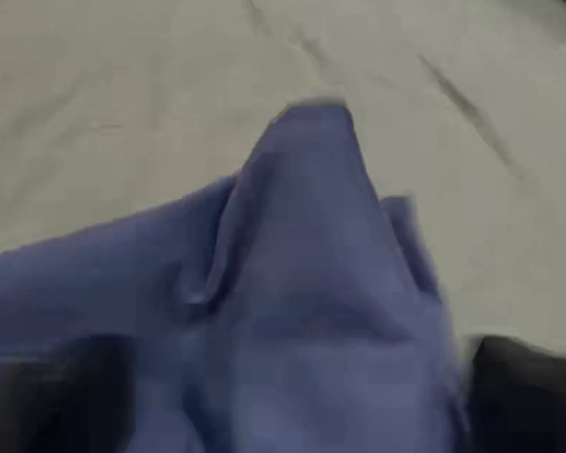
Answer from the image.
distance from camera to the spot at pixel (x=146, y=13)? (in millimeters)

Approx. 357 millimeters.

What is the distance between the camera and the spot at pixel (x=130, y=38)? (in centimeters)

Approx. 32.2 centimeters.

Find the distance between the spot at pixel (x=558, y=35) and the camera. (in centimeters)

Approx. 54.0 centimeters.

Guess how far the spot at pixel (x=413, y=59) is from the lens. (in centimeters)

Approx. 37.7 centimeters.

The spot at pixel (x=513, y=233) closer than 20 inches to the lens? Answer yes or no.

Yes.

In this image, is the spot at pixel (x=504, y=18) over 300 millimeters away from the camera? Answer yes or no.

Yes.

